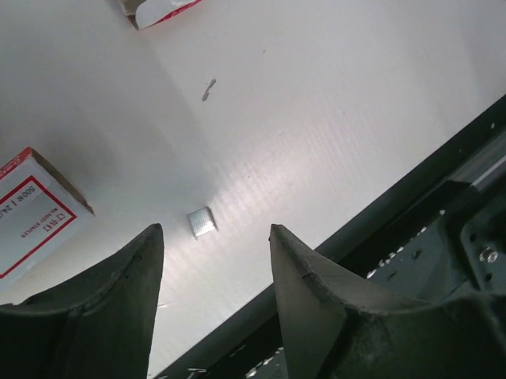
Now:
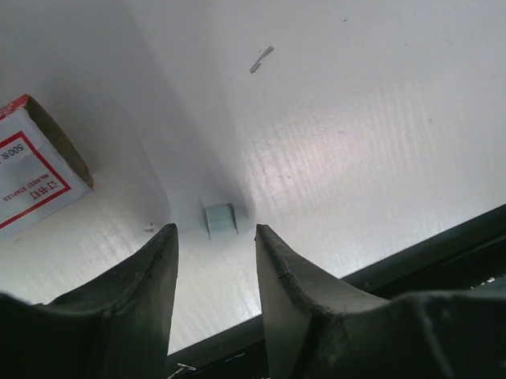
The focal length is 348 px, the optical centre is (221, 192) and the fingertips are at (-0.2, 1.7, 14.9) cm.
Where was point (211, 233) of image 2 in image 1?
[197, 235]
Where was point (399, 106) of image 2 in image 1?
[318, 107]
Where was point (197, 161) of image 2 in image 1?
[174, 177]
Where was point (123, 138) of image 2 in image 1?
[111, 169]
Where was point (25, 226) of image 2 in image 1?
[41, 258]
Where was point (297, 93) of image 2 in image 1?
[241, 110]
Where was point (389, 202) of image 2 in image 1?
[331, 182]
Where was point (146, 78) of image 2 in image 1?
[123, 119]
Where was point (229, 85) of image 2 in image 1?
[188, 113]
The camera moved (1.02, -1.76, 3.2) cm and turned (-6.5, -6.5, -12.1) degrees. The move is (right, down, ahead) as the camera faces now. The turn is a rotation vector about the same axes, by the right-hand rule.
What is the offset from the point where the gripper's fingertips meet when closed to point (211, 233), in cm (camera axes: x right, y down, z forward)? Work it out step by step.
In image 1: (197, 235)
Lens distortion: small
Corrected for the turn = (197, 235) rotated by (6.5, 6.5, 12.1) degrees = (232, 194)
Parallax in y = 194 - 233 = -39 px
Pixels from centre = 194 - 192 = 2 px
Depth = (focal length * move down - pixels from centre * move ahead) / parallax = (348 * (-1.76) - 2 * 3.2) / (-39) = (-612.48 - 6.4) / (-39) = -618.88 / (-39) = 15.9 cm
Right of the camera = (x - centre x) * depth / focal length = (211 - 221) * 15.9 / 348 = -0.5 cm
Down from the camera = (y - centre y) * depth / focal length = (233 - 192) * 15.9 / 348 = 1.9 cm
Offset = (right, down, depth) - fingertips = (-0.5, 1.9, 15.9) - (-0.2, 1.7, 14.9) = (-0.3, 0.2, 1.0) cm
Between the fingers? yes
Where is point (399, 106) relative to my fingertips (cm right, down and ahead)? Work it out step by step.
In image 1: (318, 107)
Lens distortion: small
Corrected for the turn = (318, 107) rotated by (6.5, 6.5, 12.1) degrees = (387, 88)
Parallax in y = 88 - 106 = -18 px
Pixels from centre = 88 - 192 = -104 px
Depth = (focal length * move down - pixels from centre * move ahead) / parallax = (348 * (-1.76) - (-104) * 3.2) / (-18) = (-612.48 - (-332.8)) / (-18) = -279.68 / (-18) = 15.5 cm
Right of the camera = (x - centre x) * depth / focal length = (399 - 221) * 15.5 / 348 = 7.9 cm
Down from the camera = (y - centre y) * depth / focal length = (106 - 192) * 15.5 / 348 = -3.8 cm
Offset = (right, down, depth) - fingertips = (7.9, -3.8, 15.5) - (-0.2, 1.7, 14.9) = (8.1, -5.5, 0.6) cm
Between the fingers? no
